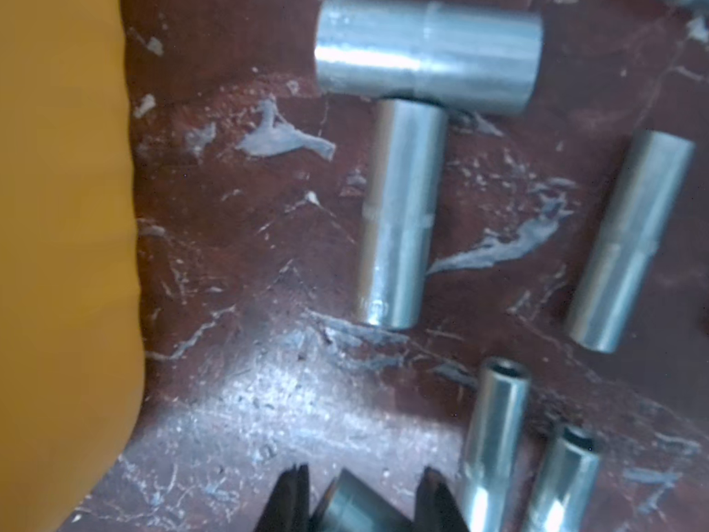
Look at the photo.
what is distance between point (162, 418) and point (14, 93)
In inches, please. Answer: ~3.8 in
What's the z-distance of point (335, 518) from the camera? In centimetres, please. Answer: 9.4 cm.
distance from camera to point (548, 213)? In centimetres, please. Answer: Point (548, 213) sits about 11.3 cm away.
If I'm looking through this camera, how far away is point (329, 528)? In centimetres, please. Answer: Close to 9.3 cm.
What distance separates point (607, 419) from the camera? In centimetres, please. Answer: Its depth is about 12.1 cm.
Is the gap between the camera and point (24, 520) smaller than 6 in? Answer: Yes
